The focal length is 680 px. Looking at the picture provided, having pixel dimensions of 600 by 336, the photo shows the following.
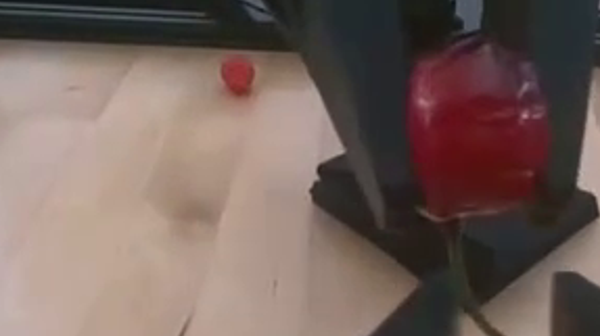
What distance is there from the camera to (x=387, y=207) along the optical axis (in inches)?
3.68

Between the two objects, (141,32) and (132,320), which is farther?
(141,32)

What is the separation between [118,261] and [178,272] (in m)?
0.031

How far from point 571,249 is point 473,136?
28.4cm

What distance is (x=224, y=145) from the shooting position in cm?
43.0

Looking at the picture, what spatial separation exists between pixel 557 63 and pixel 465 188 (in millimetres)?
22

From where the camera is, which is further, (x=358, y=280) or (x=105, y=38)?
(x=105, y=38)

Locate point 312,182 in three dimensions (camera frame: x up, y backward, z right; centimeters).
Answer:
(-0.9, -39.5, 0.9)

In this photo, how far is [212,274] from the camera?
1.108 ft

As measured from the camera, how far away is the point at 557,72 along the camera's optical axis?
0.292ft

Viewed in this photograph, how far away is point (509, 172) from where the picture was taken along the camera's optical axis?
8.5 centimetres

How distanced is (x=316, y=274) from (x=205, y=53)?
251 millimetres

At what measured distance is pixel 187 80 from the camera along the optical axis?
0.498 meters

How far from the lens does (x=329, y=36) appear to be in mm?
98

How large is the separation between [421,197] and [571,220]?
0.914ft

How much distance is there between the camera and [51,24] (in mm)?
544

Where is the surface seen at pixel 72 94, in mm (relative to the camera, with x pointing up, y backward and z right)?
(47, -483, -146)

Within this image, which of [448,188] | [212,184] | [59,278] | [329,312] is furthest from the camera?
[212,184]

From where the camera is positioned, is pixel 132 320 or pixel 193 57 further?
pixel 193 57

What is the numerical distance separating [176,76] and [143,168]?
10.9cm

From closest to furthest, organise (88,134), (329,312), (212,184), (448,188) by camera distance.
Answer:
1. (448,188)
2. (329,312)
3. (212,184)
4. (88,134)

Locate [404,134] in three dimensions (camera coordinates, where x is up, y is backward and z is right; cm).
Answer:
(0.5, -9.2, 1.4)

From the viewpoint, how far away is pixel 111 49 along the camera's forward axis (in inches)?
21.16
